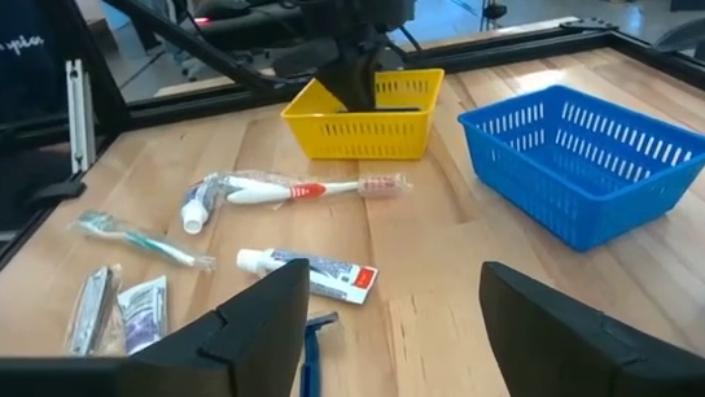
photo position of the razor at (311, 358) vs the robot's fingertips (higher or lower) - lower
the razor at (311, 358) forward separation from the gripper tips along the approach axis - 10.5 cm
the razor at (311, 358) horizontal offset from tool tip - 4.2 cm to the left
